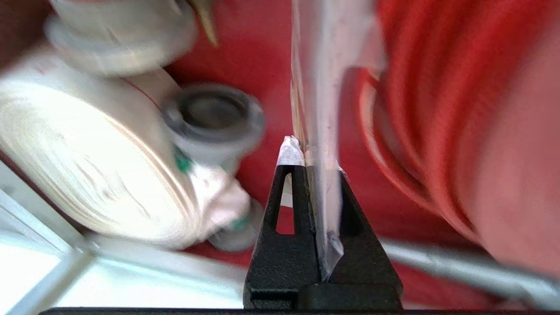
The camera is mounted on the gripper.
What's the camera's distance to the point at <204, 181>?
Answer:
32.8 centimeters.
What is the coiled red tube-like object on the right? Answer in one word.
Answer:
Hose
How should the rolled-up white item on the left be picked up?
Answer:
Hold the whole roll firmly from both sides so it doesn't uncoil.
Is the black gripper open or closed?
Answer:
The gripper looks closed, with its finger tips brought together.
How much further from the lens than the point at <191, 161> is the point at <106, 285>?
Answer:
8.5 centimeters.
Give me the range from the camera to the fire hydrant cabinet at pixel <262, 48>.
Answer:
29.5 centimeters.
